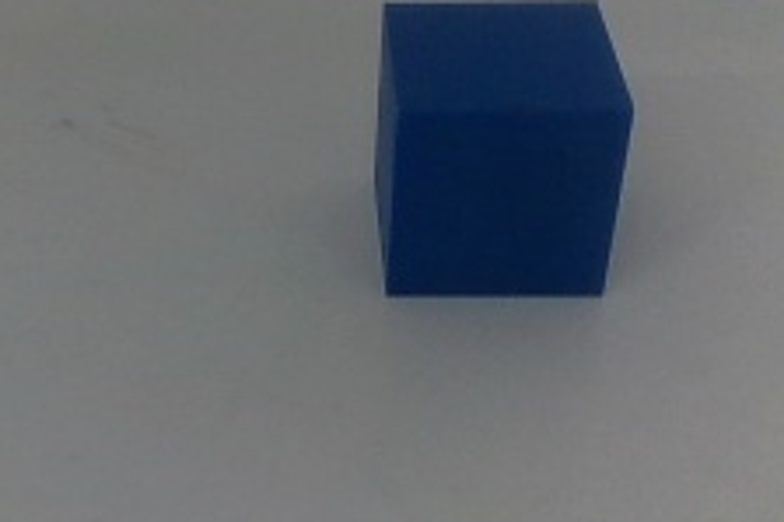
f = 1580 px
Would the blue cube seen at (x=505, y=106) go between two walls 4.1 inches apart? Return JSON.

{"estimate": true}

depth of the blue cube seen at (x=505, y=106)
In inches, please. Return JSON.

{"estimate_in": 13.5}

